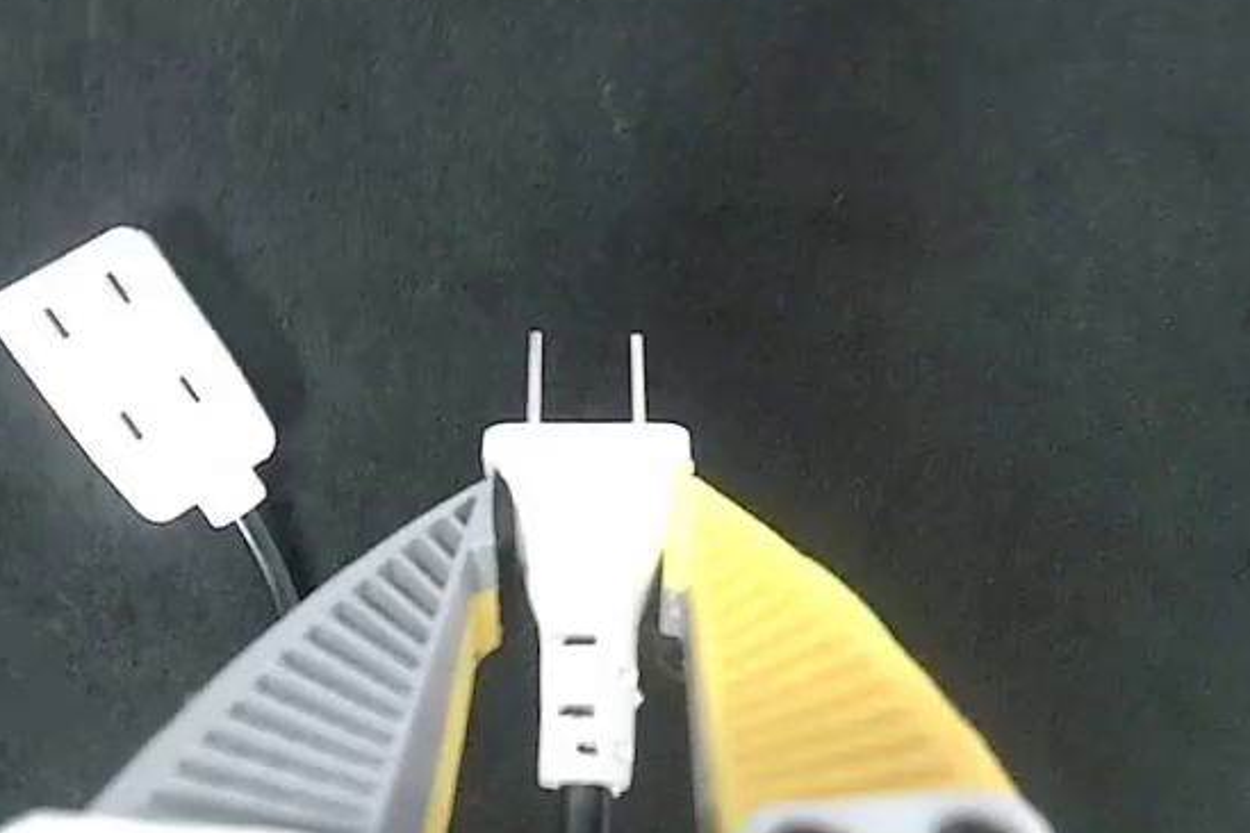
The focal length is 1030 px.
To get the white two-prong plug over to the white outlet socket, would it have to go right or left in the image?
left

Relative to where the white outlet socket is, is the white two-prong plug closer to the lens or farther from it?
closer

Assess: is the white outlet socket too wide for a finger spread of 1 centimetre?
yes

